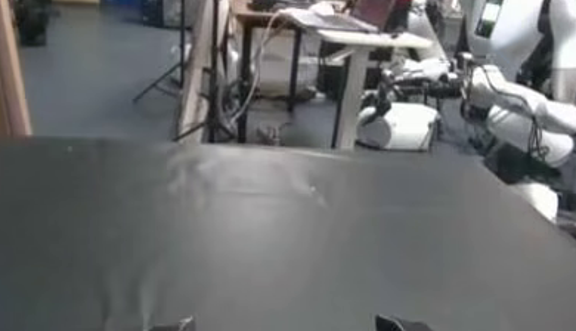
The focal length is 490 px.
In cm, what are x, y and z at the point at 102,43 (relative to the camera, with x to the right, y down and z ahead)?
(-182.5, -118.8, 480.6)

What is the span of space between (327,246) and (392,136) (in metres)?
2.511

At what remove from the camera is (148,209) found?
0.453 m

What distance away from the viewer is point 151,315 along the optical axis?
32.4 centimetres

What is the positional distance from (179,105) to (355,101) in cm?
164.4

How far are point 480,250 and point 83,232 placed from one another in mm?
357

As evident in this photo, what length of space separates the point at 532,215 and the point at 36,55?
14.762 feet

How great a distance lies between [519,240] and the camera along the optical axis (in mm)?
477

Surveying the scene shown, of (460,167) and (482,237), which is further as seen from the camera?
(460,167)

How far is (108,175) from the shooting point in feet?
1.664

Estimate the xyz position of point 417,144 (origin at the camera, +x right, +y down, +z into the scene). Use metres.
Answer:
(0.752, -0.119, 2.910)

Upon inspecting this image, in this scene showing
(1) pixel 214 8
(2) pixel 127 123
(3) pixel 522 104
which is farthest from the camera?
(2) pixel 127 123

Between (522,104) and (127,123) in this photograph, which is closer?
(522,104)

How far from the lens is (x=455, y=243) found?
0.458m

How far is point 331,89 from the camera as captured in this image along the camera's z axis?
3.993 metres

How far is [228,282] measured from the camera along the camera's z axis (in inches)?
14.43

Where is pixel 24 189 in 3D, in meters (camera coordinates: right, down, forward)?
(-0.257, 0.024, 0.460)

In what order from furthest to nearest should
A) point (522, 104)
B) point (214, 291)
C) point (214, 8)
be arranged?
point (214, 8), point (522, 104), point (214, 291)

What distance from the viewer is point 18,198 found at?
0.444 meters

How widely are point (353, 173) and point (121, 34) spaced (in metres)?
5.211

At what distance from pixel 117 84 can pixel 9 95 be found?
2284mm

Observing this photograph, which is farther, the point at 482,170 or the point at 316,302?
the point at 482,170

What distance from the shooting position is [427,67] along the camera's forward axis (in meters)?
1.989
